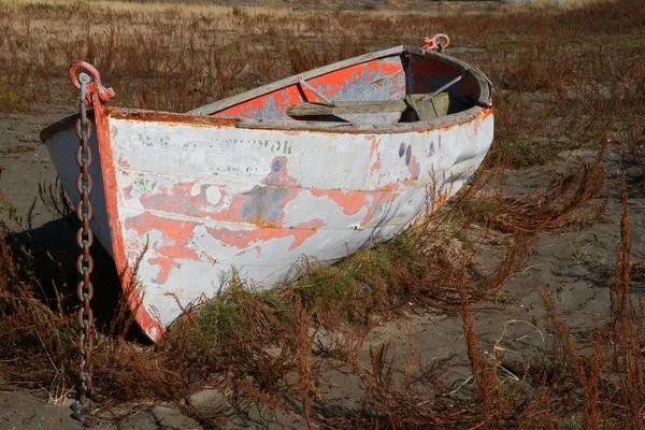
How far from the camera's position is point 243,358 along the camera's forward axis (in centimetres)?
331

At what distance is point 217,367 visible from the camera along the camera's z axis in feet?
10.6

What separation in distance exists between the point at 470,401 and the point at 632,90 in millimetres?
6984

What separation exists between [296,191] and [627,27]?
16098 millimetres

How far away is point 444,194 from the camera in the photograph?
15.3 ft

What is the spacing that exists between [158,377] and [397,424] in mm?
1070

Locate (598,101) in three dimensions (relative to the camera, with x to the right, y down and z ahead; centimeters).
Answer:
(326, -134, 805)

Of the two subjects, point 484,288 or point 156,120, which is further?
point 484,288

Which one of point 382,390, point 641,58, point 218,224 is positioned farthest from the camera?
point 641,58

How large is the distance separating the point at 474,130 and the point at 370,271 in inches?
51.5

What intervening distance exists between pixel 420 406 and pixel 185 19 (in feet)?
55.7

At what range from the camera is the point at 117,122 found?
302 centimetres

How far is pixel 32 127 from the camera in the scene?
7.53 m

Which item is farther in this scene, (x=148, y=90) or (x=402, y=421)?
(x=148, y=90)

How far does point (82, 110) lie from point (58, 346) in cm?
112

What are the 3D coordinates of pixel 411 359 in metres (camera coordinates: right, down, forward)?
(0.35, 0.57, 2.67)

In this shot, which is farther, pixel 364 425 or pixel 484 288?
pixel 484 288

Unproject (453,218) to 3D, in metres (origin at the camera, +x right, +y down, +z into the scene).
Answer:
(0.96, 0.03, 5.02)

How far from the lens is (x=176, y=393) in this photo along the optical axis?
3088mm

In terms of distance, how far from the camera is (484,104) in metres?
4.80

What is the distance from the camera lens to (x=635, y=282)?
4.32m

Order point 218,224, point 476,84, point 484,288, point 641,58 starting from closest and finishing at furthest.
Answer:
1. point 218,224
2. point 484,288
3. point 476,84
4. point 641,58

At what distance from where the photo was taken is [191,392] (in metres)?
3.19
